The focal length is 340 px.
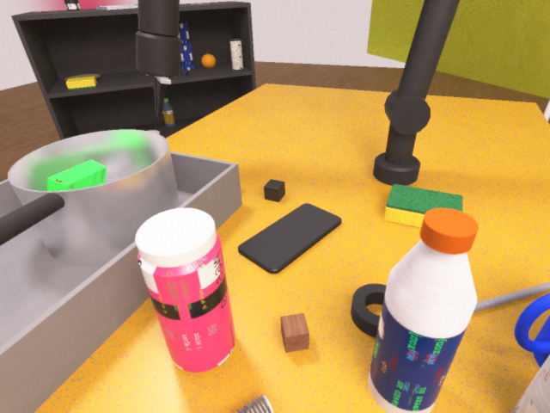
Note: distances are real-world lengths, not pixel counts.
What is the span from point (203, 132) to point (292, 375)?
0.676m

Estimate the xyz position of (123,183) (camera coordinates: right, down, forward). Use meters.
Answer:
(-0.181, -0.027, 0.405)

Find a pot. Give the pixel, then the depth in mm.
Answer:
(94, 210), 402 mm

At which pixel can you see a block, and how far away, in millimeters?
[295,332], 322 millimeters

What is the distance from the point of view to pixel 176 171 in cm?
58.5

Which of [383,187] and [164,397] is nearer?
[164,397]

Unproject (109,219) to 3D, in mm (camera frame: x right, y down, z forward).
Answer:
(-203, 16, 415)

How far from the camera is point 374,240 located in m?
0.475

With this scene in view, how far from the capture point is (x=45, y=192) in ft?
1.253

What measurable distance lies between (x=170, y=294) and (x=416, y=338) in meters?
0.178

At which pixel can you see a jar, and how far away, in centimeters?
(187, 286), 25.6 centimeters

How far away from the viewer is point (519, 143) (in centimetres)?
73.3

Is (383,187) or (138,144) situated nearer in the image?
(138,144)

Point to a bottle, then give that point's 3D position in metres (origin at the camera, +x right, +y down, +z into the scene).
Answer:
(424,314), at (0.094, 0.068, 0.213)

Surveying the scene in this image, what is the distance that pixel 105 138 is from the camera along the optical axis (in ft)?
1.800

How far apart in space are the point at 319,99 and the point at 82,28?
4.090ft

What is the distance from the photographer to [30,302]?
39.7 cm

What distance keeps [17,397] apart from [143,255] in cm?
17.0

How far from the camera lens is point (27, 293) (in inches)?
16.10

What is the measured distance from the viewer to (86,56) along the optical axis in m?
1.628

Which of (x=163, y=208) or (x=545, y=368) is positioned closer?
(x=545, y=368)
